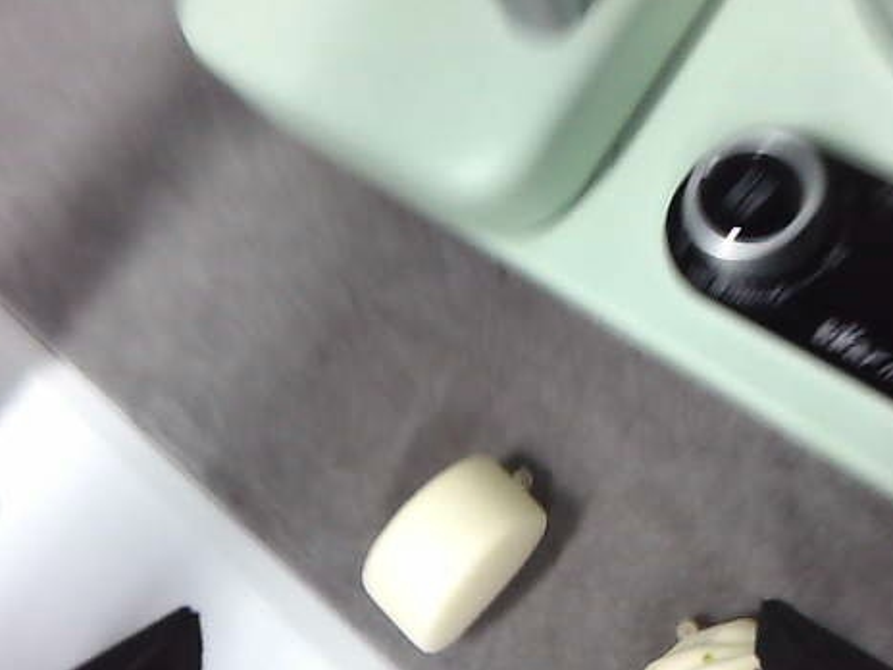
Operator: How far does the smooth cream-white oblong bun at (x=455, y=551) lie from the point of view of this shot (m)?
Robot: about 0.275 m
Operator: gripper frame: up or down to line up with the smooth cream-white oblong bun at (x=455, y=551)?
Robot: down
